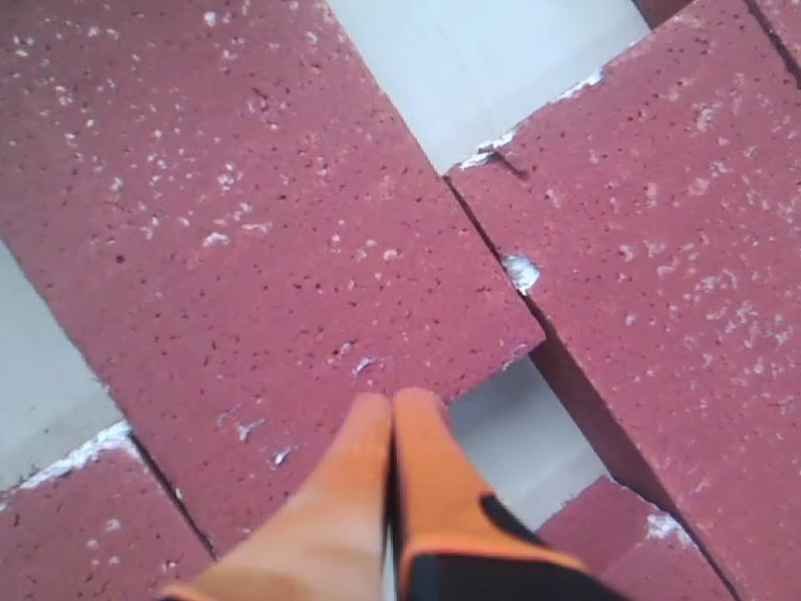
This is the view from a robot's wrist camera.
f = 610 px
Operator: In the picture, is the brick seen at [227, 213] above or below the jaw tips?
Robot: The brick seen at [227, 213] appears above the jaw tips in the picture.
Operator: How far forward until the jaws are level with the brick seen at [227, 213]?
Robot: Something like 0.080 m.
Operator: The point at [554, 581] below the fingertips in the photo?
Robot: Yep.
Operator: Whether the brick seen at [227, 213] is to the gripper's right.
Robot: Nope
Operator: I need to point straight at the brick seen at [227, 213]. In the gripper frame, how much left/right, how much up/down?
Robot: It's 0.050 m to the left and 0.024 m up in the gripper's frame.
